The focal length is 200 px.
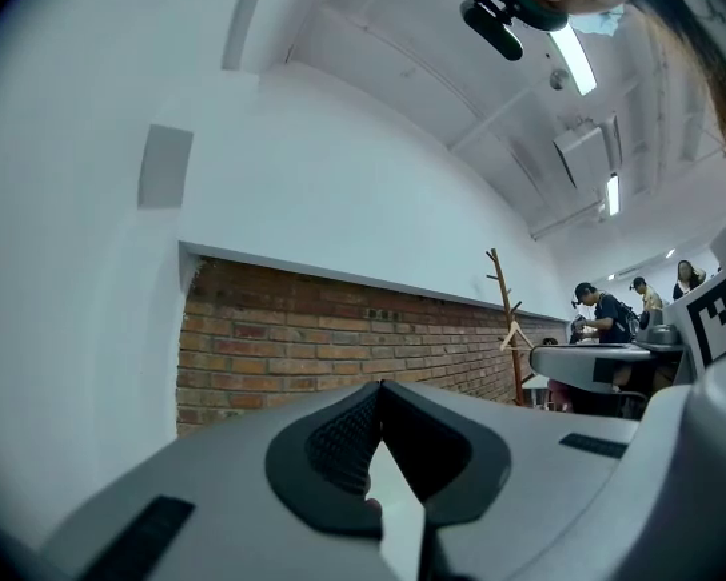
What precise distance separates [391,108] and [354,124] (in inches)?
30.05

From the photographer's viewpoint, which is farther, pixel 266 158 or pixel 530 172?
pixel 530 172

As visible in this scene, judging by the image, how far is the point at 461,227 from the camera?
131.8 cm

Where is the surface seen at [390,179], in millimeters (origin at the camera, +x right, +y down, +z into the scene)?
(151, -628, 1048)

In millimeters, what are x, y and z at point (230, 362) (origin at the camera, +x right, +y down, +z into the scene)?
(-433, 236, 580)

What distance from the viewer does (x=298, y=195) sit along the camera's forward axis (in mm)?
713

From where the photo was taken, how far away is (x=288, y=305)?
2.420 feet

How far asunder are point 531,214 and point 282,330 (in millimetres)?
4107

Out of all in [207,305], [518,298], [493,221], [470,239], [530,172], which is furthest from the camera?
[530,172]

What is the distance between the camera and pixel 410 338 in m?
0.972

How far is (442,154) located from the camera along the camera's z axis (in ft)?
5.458

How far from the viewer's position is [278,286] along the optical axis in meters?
0.737

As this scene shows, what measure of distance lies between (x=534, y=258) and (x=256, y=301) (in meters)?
3.437

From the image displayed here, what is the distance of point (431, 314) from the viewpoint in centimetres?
110.2

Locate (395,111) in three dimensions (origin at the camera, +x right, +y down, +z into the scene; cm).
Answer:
(28.3, -164.1, 146.6)

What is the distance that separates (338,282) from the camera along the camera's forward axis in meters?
0.871

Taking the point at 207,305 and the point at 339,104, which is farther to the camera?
the point at 339,104

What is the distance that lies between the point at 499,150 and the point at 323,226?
2.475 m

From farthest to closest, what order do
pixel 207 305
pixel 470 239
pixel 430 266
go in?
pixel 470 239 → pixel 430 266 → pixel 207 305

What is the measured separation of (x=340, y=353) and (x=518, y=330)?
93.9cm

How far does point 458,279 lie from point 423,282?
310 millimetres

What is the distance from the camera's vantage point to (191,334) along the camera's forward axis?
542 mm

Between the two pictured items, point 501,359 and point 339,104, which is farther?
point 501,359
